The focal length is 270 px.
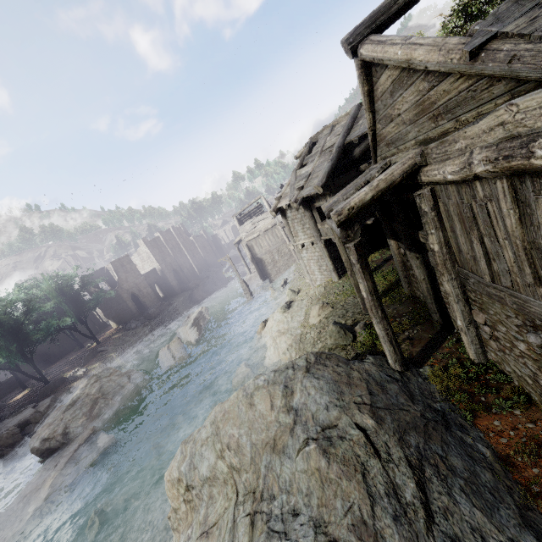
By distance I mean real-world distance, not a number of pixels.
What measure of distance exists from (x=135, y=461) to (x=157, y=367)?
12418mm

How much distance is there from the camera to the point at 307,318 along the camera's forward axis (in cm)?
1600

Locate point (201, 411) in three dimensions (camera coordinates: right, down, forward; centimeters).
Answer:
(-401, 814, 1573)

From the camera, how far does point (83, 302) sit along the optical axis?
3791 centimetres

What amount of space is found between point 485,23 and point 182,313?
43.1m

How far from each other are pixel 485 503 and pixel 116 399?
23.1 meters

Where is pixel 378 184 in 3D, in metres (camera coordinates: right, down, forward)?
(2.53, -2.05, 6.41)

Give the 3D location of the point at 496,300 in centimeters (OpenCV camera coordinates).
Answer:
(444, 58, 534)

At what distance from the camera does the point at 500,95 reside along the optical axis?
11.2 ft

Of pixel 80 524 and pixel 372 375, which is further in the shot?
pixel 80 524

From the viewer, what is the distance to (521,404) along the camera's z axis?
18.3 feet

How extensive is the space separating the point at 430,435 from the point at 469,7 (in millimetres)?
23692

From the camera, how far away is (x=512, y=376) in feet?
20.2

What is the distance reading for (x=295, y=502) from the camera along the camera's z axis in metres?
4.93

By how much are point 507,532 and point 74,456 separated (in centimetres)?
2016

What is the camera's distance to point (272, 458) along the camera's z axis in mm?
5844

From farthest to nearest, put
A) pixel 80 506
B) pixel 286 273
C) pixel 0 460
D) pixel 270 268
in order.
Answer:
1. pixel 270 268
2. pixel 286 273
3. pixel 0 460
4. pixel 80 506

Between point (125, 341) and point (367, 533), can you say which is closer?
point (367, 533)

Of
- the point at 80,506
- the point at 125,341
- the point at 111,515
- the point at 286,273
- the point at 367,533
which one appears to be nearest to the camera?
the point at 367,533

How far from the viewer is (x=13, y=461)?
66.5 ft

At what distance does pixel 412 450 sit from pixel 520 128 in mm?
5463

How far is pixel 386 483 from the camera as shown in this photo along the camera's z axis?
4.64 meters
